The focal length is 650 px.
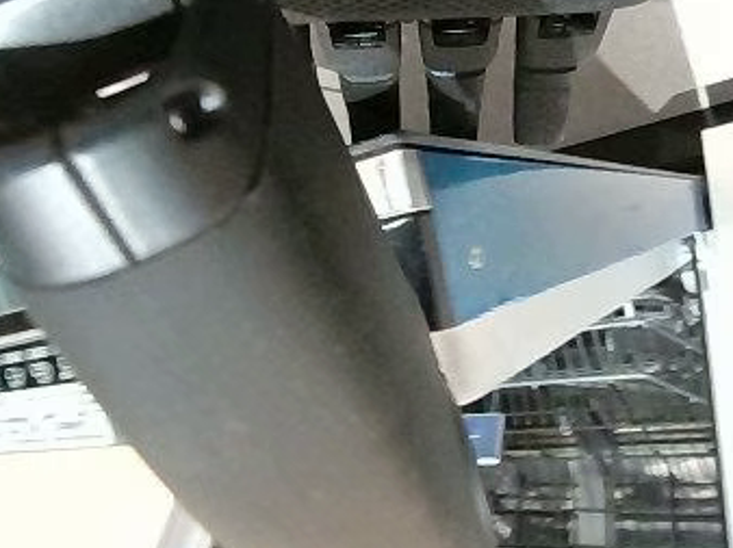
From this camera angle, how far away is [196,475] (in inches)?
2.92

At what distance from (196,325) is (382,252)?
23 mm

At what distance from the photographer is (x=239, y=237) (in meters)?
0.06

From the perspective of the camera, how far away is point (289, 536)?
0.08 meters

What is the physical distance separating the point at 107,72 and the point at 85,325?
0.078 ft

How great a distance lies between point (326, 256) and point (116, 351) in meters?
0.02

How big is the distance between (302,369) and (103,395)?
2.1cm

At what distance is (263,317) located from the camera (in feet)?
0.21

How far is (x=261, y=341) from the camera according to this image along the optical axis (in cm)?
6.5

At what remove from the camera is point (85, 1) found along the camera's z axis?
0.05 metres

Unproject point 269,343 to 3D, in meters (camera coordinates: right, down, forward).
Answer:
(-0.010, 0.007, 0.066)

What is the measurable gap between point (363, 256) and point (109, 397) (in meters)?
0.03

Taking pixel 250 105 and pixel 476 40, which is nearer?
pixel 250 105

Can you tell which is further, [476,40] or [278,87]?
[476,40]

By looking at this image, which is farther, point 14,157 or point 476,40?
point 476,40

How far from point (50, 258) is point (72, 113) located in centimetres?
1.3

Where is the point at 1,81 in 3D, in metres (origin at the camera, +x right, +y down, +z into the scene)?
(-0.031, -0.016, 0.058)

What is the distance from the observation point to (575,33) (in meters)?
0.15

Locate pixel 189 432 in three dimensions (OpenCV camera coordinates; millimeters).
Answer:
(-18, 17, 70)

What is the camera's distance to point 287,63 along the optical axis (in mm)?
61

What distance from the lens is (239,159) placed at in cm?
5.8
